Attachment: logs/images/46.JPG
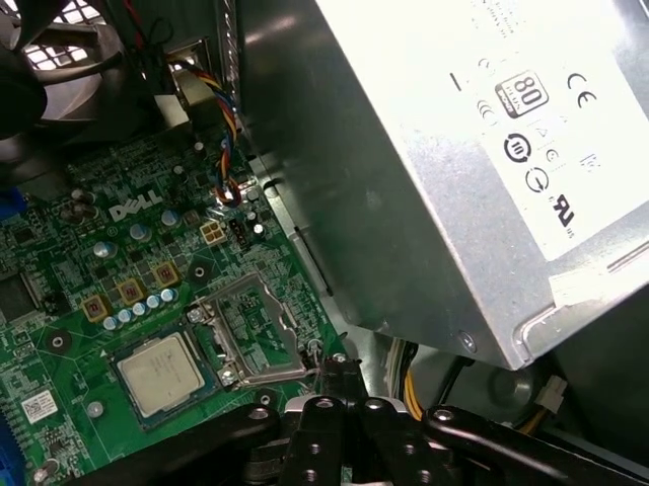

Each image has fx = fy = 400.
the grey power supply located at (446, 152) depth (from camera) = 3.4 inches.
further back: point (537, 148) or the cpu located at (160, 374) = The cpu located at (160, 374).
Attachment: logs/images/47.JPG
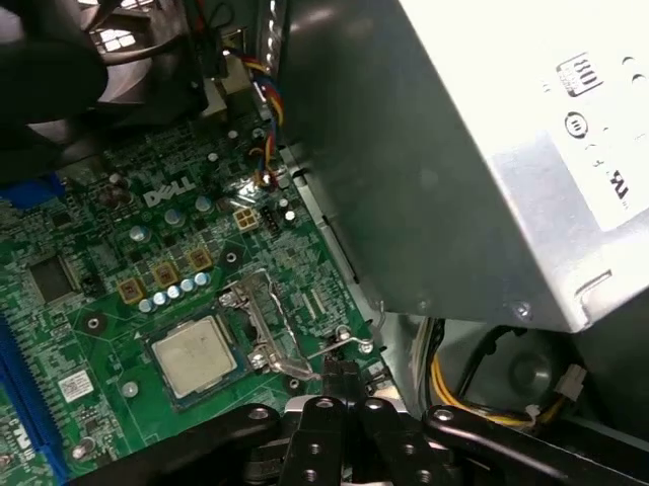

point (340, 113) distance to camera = 5.9 inches.
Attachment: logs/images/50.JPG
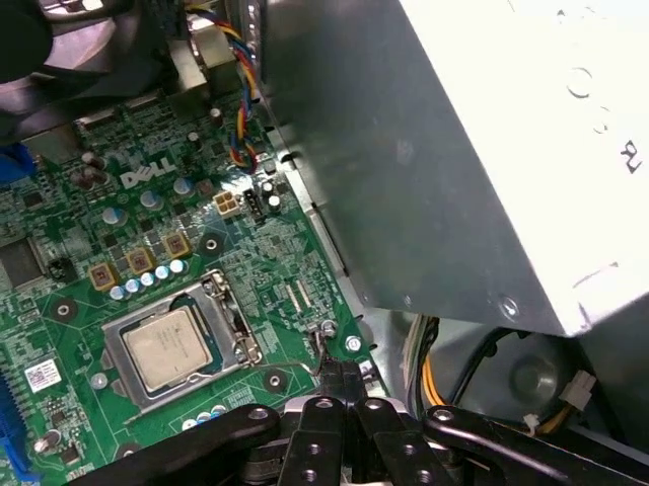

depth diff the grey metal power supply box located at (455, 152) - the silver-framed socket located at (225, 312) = -4.7 inches.
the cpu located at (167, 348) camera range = 7.5 inches.
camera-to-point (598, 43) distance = 3.1 inches.
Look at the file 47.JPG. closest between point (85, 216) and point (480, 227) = Point (480, 227).
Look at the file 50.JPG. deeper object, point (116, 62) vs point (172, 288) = Point (172, 288).
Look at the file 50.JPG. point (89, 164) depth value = 7.5 inches.
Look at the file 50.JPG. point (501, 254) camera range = 3.1 inches.
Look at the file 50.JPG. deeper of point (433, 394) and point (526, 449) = Point (433, 394).
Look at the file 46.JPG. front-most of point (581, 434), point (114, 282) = Point (114, 282).
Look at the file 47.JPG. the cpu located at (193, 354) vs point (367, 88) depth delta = 3.1 inches.
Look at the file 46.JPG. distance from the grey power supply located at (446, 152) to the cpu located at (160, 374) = 6.9 inches.
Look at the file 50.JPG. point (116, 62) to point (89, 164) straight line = 2.7 inches.
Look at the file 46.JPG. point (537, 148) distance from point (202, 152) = 6.8 inches.
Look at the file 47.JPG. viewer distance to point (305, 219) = 8.9 inches.
